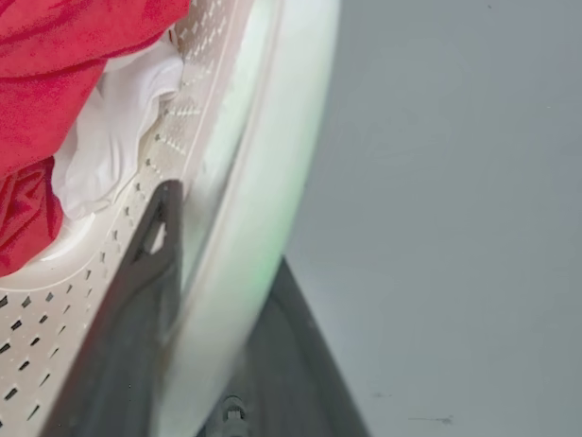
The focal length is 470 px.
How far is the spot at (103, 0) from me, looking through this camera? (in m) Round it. ~0.15 meters
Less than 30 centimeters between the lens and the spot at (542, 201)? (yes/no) no
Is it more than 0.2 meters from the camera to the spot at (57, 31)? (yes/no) no
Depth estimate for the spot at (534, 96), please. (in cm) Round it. ~37 centimeters
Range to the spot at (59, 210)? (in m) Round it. ~0.18 meters
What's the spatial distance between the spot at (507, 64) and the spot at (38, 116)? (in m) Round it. ~0.33 meters
